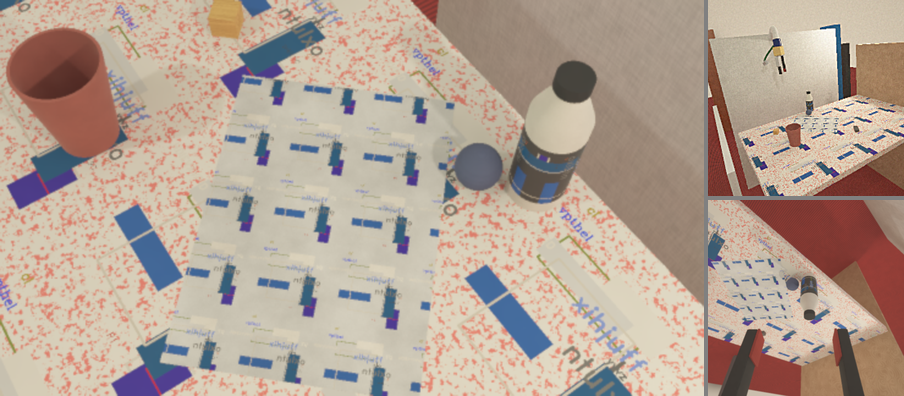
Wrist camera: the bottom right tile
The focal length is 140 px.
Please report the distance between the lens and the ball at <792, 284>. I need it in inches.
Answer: 17.1in.
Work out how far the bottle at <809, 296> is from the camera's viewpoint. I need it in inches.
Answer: 14.6in.
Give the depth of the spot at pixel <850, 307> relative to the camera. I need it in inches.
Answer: 22.3in.
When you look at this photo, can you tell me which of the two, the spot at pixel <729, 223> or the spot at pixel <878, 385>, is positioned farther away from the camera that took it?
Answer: The spot at pixel <878, 385>.
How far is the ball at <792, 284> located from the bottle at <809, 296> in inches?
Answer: 3.5in.
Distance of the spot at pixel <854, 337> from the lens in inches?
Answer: 29.1in.
